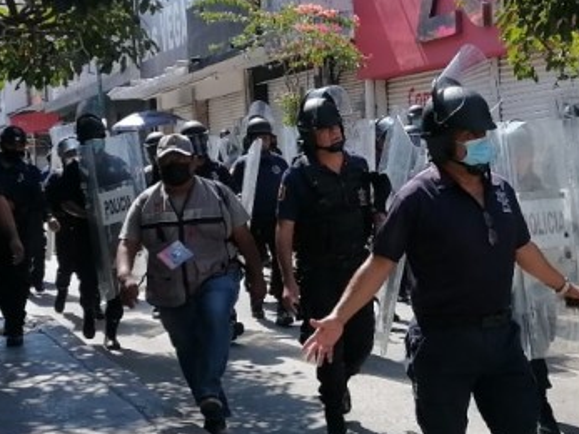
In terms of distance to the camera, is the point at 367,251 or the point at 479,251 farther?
the point at 367,251

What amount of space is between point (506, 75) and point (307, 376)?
11.4 meters

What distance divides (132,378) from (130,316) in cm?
405

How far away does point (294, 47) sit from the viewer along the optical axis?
75.4 feet

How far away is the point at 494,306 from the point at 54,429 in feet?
11.3

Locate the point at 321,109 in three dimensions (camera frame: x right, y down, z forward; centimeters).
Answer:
(16, -54, 677)

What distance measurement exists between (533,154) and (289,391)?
2274mm

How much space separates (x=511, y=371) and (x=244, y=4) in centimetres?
1954

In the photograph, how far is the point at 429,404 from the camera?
15.0ft

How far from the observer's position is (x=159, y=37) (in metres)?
36.6

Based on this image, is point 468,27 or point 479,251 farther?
point 468,27

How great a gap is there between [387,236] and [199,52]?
2673 centimetres

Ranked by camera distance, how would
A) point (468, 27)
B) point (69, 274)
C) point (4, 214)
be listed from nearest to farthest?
point (4, 214) < point (69, 274) < point (468, 27)

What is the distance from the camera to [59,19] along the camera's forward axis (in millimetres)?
11965

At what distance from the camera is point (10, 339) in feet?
35.2

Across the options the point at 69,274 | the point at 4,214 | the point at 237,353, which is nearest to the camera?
the point at 4,214

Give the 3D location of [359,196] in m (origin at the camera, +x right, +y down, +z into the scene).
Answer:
(0.36, -0.11, 6.95)

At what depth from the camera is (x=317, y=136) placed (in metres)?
6.81

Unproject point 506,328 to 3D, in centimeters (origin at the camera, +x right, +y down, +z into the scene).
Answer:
(75, 39, 463)

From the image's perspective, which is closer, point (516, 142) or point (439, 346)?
point (439, 346)

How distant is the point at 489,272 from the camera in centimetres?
456

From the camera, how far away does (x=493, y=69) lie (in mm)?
19099

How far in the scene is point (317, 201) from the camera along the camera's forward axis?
22.3ft
